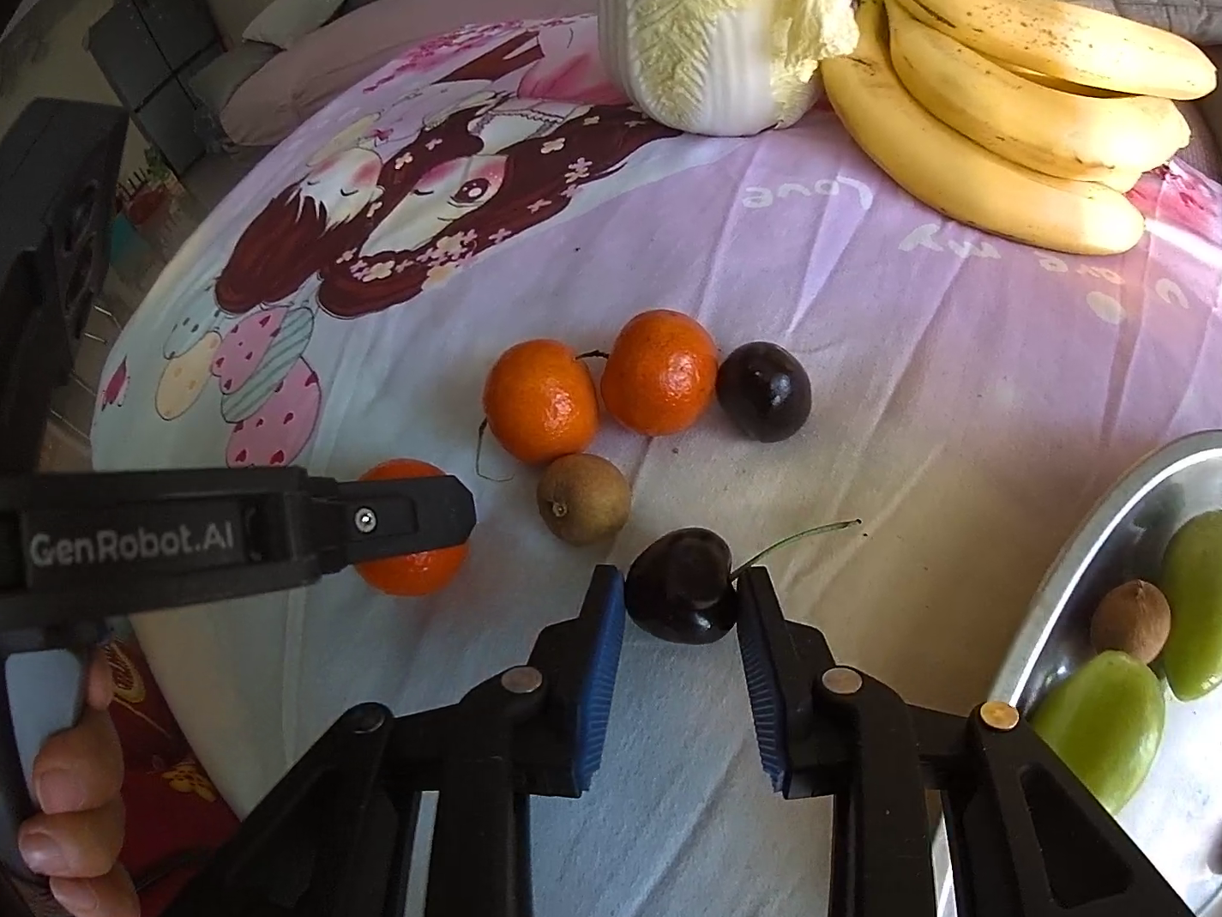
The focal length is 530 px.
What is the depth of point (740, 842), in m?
0.102
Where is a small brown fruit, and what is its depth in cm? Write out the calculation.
Location: (584, 498)
Opposite edges: (538, 508), (630, 488)
Span in pixels = sqrt((630 - 538)^2 + (508 - 488)^2) = 94 px
Real span ≈ 2.6 cm
Distance from the camera = focal length * real span / span in pixels = 530 * 2.6 / 94 = 14.7 cm
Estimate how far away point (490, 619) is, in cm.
14.0
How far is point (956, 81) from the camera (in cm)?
14.7
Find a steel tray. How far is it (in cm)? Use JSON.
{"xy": [1086, 576], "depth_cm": 9.7}
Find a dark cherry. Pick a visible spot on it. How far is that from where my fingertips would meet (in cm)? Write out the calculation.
Where the fingertips would meet: pixel (678, 587), depth ≈ 12.9 cm
Dark cherry: pixel (683, 586), depth ≈ 11.5 cm
Ahead = object depth - fingertip depth = 11.5 - 12.9 = -1.4 cm
Right of the fingertips ≈ 0.1 cm
Down from the fingertips ≈ -0.4 cm
Total distance = sqrt(ahead^2 + right^2 + down^2) = sqrt((-1.4)^2 + 0.1^2 + (-0.4)^2) = 1.5 cm
